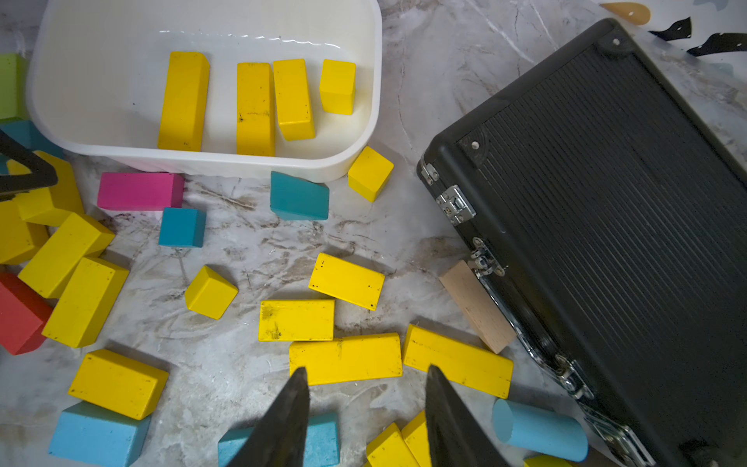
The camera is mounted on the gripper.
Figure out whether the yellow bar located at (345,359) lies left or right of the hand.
left
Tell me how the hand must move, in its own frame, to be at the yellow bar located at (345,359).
left 2.0 cm, down 9.3 cm and forward 8.5 cm
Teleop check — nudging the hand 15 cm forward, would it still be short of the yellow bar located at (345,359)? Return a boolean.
false
